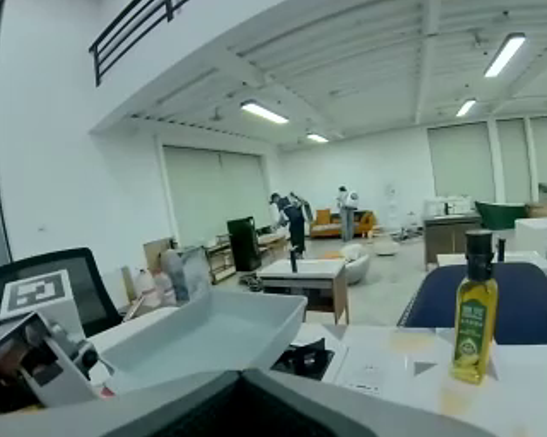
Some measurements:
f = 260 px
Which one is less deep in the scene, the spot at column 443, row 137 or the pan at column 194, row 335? The pan at column 194, row 335.
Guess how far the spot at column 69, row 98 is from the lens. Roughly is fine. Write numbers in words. Two hundred fifty centimetres.
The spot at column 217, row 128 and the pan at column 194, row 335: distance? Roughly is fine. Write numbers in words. Four hundred seventy-two centimetres.
